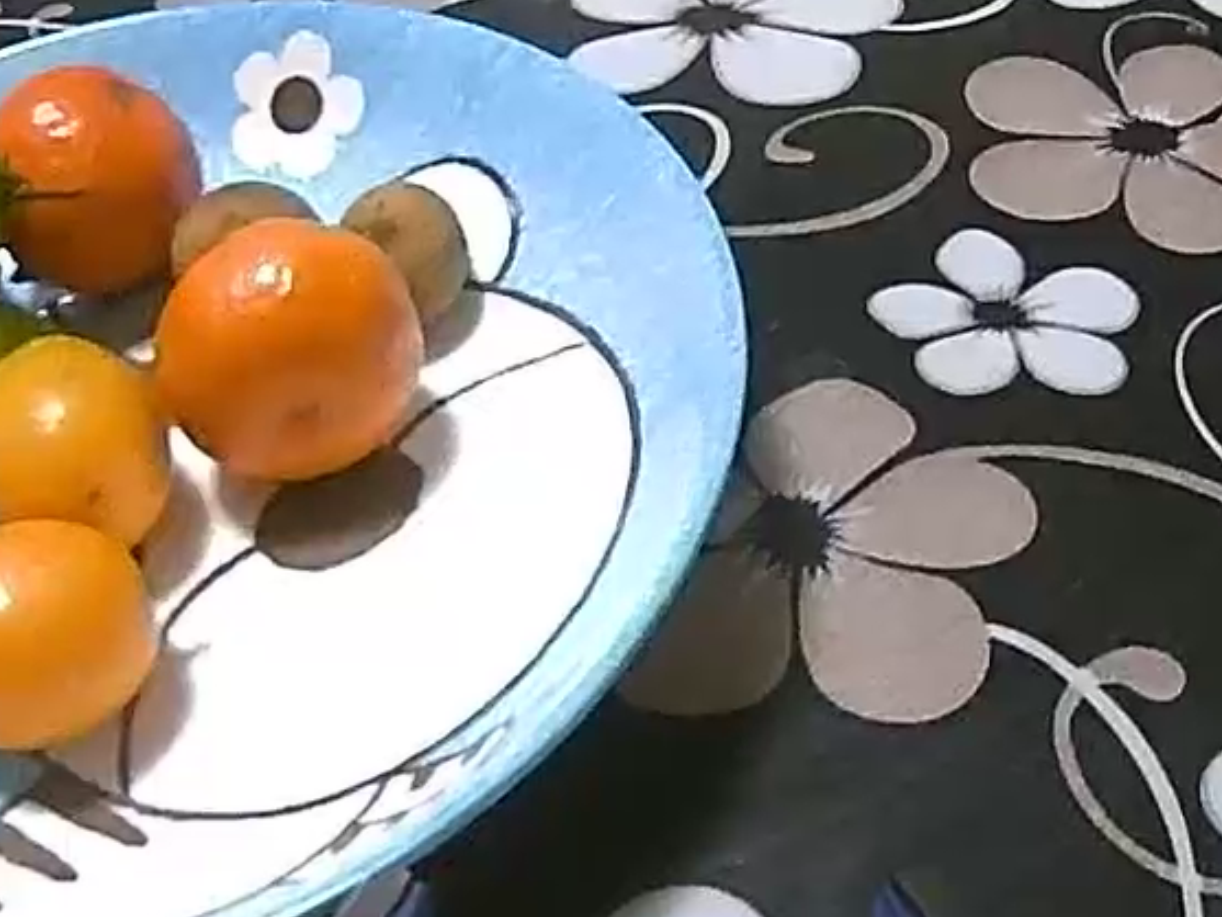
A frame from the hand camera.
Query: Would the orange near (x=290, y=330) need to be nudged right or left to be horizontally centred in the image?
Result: Right
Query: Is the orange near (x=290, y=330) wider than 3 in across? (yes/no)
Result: No
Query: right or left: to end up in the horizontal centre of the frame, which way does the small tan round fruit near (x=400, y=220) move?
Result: Right
